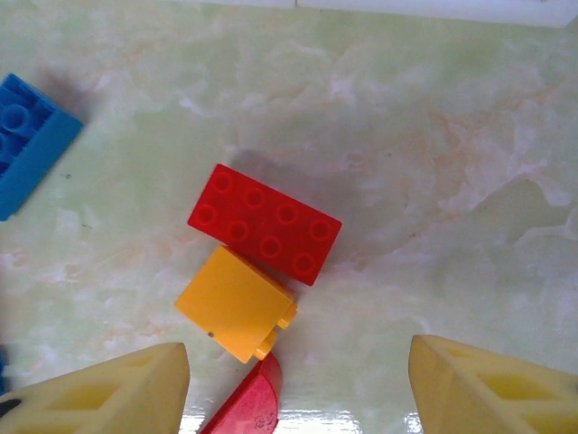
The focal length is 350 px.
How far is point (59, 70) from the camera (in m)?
0.190
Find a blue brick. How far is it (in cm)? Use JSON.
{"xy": [37, 130], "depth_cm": 16.9}
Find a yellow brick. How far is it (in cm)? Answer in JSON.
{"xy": [231, 298], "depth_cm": 14.3}
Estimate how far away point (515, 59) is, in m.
0.179
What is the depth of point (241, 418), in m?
0.139
